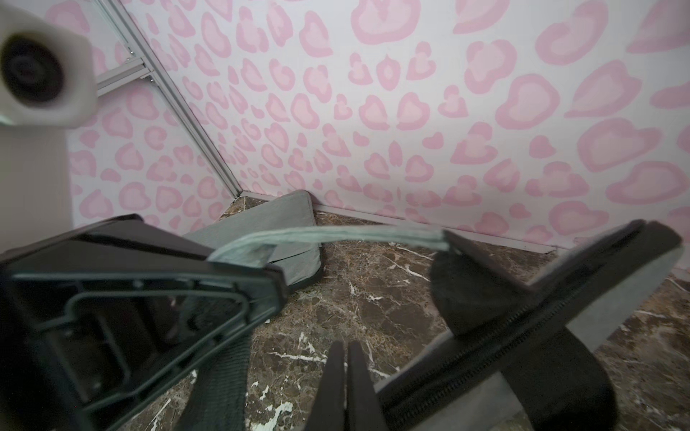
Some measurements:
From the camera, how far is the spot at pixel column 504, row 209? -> about 45.9 cm
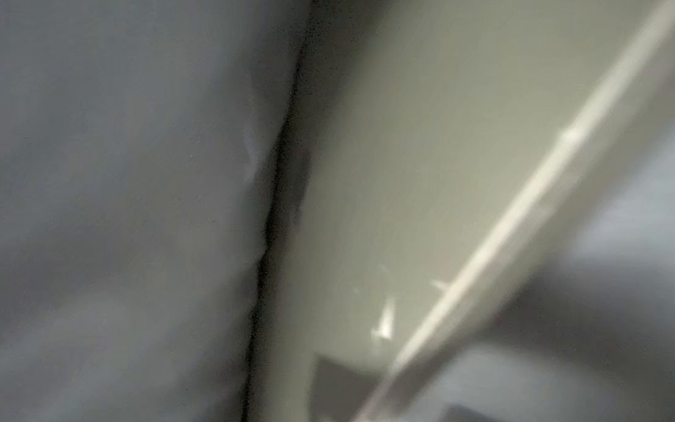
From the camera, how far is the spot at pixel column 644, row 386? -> about 8.5 cm
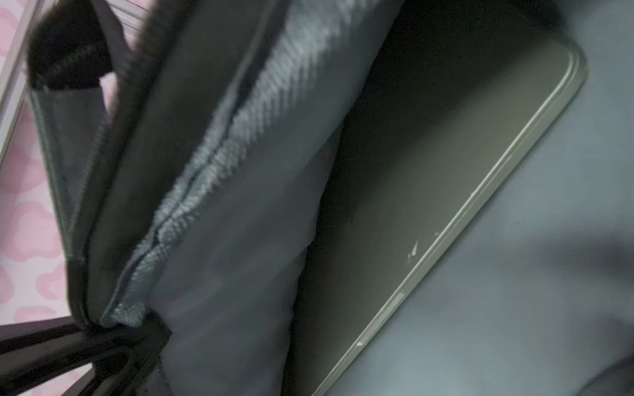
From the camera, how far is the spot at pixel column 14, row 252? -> about 62.3 cm
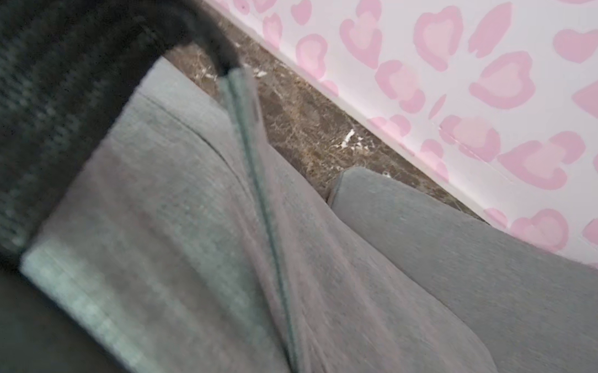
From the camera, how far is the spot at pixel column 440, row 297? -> about 36.2 cm
